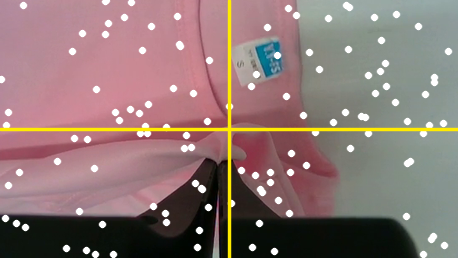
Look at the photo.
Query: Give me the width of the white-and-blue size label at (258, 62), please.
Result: about 0.027 metres
